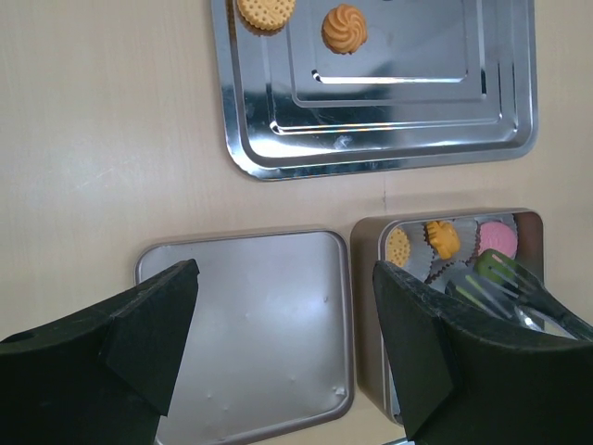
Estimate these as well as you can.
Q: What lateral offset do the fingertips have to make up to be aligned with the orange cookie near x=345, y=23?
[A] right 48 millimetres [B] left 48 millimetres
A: A
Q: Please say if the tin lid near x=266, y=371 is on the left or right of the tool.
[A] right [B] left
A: B
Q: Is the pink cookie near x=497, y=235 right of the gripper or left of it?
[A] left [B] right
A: B
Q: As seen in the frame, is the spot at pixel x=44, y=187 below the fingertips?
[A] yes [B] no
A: B
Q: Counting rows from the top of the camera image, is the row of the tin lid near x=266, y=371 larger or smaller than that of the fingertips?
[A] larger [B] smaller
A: A
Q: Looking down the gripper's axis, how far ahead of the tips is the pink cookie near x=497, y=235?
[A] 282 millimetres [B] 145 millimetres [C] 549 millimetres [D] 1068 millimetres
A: B
